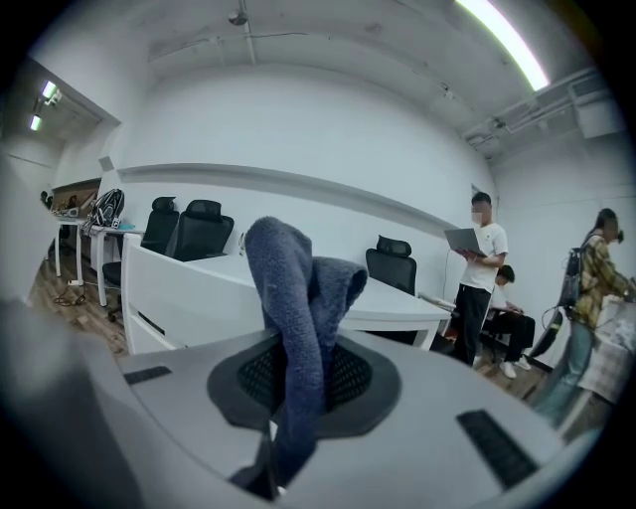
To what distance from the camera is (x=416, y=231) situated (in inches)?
57.87

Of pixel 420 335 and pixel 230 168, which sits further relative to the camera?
pixel 230 168

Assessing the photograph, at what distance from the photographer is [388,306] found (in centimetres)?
42.2

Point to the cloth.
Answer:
[299,299]

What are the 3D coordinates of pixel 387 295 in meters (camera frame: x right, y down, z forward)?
(0.307, 0.169, 0.572)

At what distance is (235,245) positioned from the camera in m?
1.279

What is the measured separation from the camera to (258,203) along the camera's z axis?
1.281 m

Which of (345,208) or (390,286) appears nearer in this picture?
(390,286)

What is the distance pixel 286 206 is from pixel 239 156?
0.610 meters

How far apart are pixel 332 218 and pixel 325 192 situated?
0.252 metres

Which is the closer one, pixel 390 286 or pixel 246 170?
pixel 390 286

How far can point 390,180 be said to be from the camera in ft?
4.110

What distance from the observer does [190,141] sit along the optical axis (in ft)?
3.336

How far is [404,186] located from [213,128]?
195.3 centimetres

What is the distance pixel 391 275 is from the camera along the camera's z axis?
3.817ft

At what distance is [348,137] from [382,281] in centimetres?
133.6

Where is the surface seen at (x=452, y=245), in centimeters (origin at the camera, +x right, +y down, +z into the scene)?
(116.0, -8.0, 98.1)

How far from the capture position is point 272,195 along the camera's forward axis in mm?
1289
